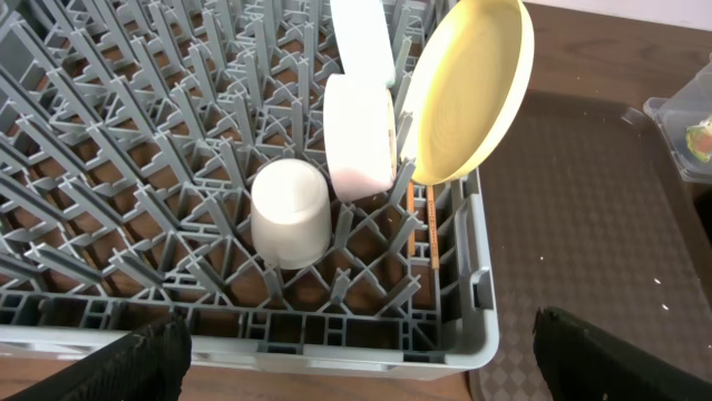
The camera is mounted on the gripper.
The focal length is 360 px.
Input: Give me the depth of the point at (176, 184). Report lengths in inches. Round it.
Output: about 14 in
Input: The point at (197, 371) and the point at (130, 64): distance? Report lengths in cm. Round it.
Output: about 37 cm
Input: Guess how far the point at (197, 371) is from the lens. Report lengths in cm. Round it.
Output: about 31 cm
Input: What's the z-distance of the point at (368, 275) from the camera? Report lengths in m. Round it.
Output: about 0.35 m
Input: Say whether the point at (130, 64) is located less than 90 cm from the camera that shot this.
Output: yes
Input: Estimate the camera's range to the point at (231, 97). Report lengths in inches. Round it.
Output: about 17 in
